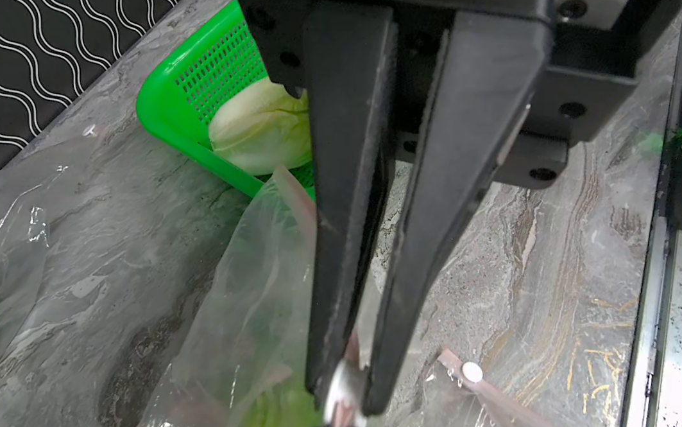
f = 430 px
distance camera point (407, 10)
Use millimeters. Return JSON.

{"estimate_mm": 95}

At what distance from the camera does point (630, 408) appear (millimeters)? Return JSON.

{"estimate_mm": 324}

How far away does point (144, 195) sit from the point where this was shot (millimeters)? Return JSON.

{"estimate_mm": 500}

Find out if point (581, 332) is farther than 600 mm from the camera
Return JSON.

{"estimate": false}

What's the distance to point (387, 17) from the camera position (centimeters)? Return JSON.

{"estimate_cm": 9.6}

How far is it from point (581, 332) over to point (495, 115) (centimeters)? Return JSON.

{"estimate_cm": 33.7}

